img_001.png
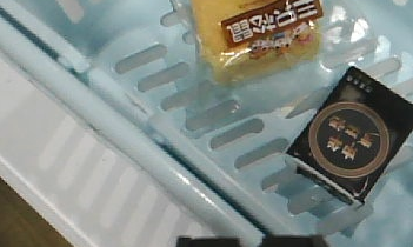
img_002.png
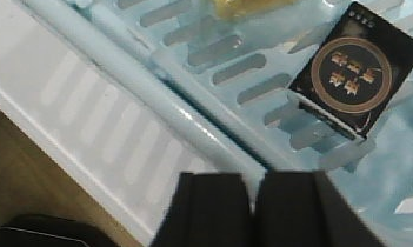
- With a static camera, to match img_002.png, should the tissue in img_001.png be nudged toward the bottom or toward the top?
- toward the top
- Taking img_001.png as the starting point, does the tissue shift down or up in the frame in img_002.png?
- up
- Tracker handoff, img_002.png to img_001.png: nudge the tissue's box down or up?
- down
